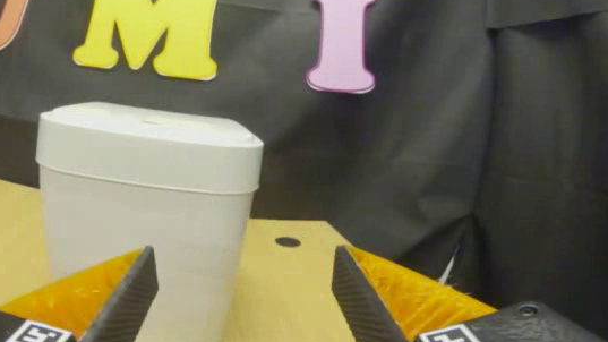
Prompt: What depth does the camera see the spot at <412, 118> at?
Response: 35.1 inches, roughly.

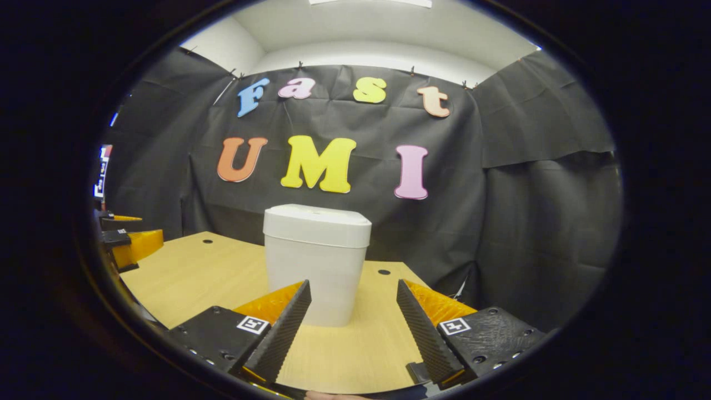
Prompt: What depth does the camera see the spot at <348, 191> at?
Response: 33.5 inches, roughly.

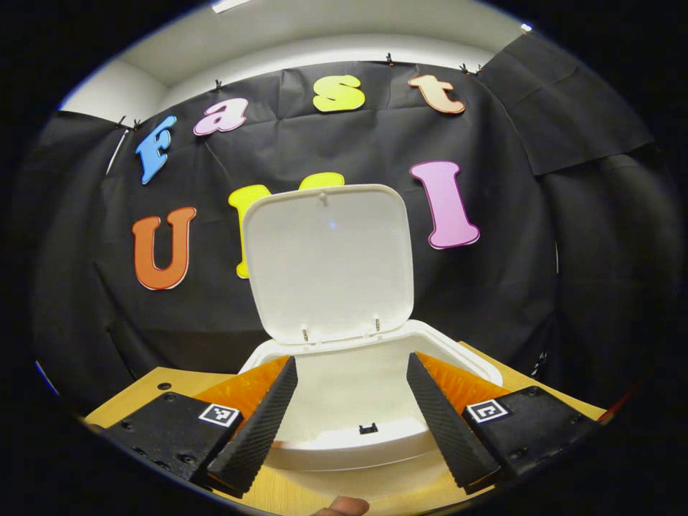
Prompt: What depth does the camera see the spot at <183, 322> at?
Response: 21.5 inches, roughly.

